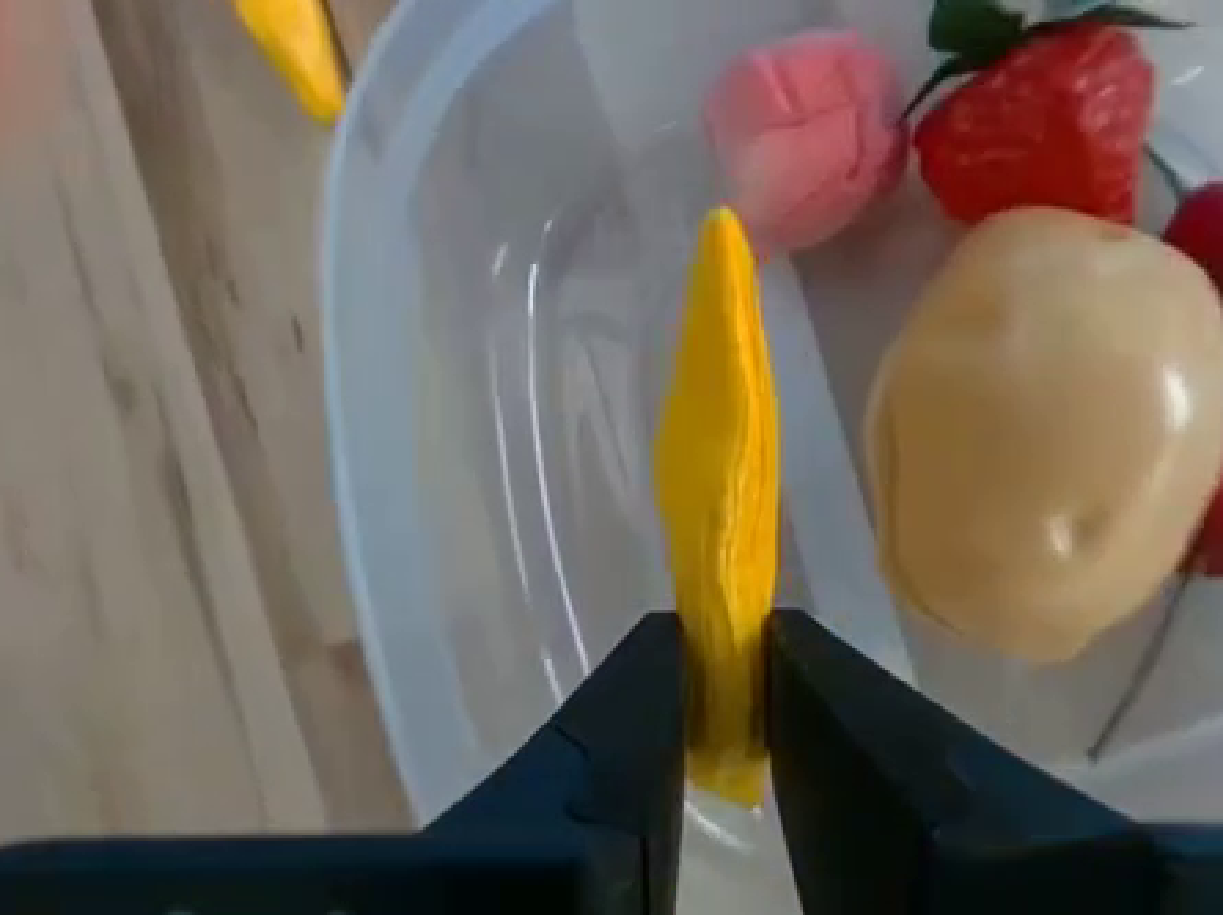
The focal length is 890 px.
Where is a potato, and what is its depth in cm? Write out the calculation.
Location: (1037, 476)
Opposite edges: (949, 625), (1144, 235)
Size in pixels = √((1144 − 949)² + (625 − 235)²) = 436 px
Actual size ≈ 5.4 cm
Depth = focal length × actual size ÷ size in pixels = 890 × 5.4 ÷ 436 = 11.0 cm
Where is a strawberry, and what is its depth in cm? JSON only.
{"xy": [1045, 125], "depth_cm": 11.6}
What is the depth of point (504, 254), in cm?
16.0
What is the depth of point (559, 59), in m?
0.16
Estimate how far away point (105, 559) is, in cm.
17.0
